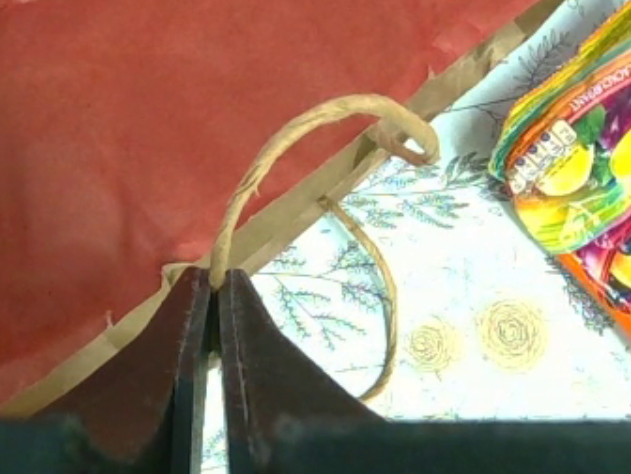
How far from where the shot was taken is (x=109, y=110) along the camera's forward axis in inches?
6.88

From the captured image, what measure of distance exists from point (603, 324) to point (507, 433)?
363mm

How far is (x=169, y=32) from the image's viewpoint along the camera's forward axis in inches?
7.17

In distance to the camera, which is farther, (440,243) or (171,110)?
(440,243)

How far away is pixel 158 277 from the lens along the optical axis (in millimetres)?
172

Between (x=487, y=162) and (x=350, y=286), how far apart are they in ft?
0.305

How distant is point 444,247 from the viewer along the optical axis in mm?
354

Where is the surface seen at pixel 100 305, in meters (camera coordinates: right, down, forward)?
(-0.050, 0.016, 0.166)

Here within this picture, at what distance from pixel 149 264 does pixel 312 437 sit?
142 millimetres

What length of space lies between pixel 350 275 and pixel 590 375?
12.8cm

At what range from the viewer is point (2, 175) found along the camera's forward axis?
0.166m

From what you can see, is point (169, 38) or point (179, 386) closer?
point (179, 386)

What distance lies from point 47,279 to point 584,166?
10.46 inches

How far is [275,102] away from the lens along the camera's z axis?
0.614 ft

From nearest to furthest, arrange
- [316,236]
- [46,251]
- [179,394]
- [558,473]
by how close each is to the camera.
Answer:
1. [558,473]
2. [179,394]
3. [46,251]
4. [316,236]

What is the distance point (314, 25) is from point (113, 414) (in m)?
0.140

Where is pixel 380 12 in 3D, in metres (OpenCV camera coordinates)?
(0.017, -0.061, 0.197)

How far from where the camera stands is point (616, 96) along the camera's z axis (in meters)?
0.357

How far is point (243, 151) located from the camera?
0.599 ft

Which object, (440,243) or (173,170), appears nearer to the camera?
(173,170)

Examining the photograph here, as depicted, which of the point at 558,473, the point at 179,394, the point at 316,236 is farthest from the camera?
the point at 316,236

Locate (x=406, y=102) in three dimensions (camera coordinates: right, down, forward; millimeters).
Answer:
(25, -38, 207)

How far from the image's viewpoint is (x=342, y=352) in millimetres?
336
